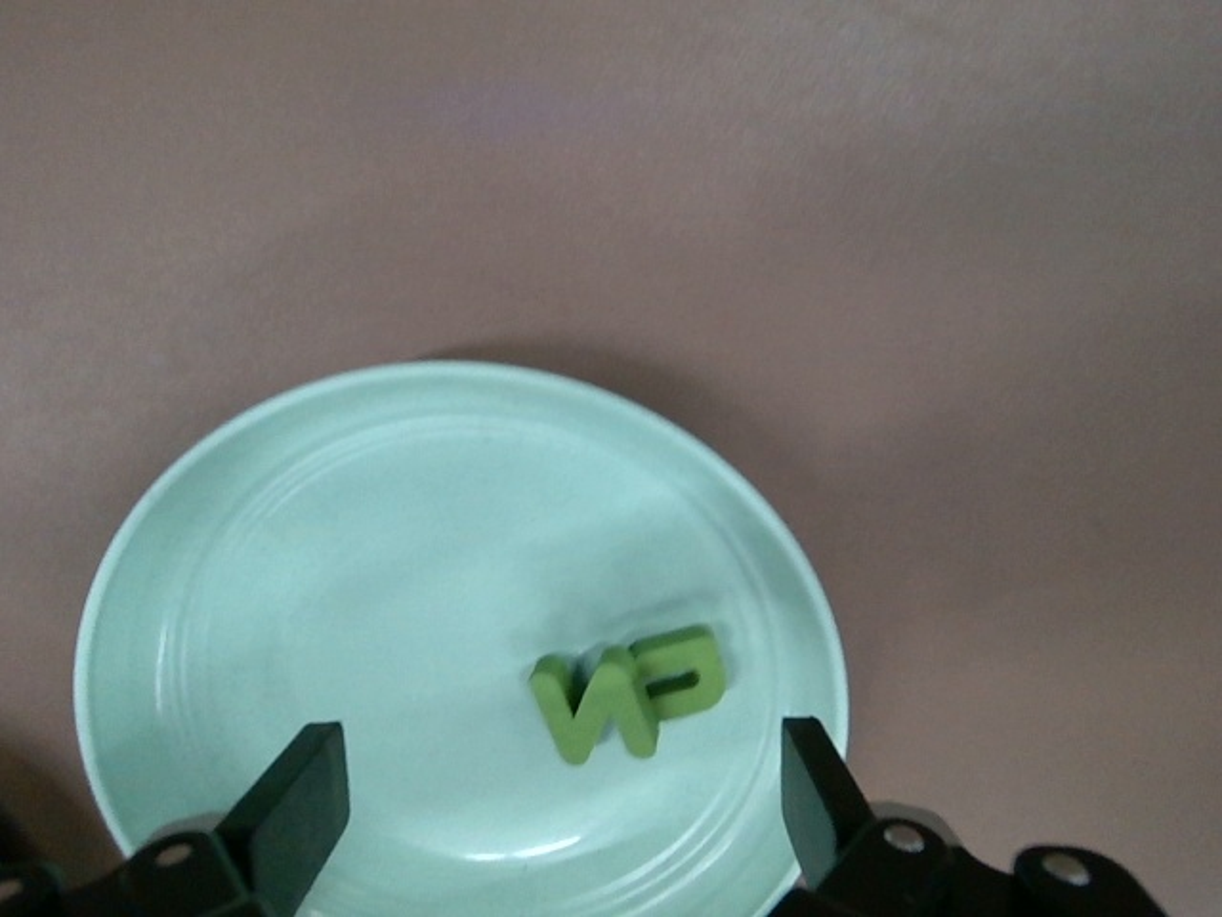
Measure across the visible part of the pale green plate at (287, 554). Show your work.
Physical size: about 19.0 cm
Edges: (79, 639), (839, 639)
Size in the image = 839 - 79 = 760 px
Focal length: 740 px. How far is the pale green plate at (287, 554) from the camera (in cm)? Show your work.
Depth = focal length * physical size / size in the image = 740 * 19.0 / 760 = 18.5 cm
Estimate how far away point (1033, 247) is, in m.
0.19
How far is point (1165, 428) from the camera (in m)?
0.20
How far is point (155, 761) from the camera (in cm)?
19.8
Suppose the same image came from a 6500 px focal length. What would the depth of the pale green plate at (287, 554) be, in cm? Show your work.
Depth = focal length * physical size / size in the image = 6500 * 19.0 / 760 = 162.5 cm
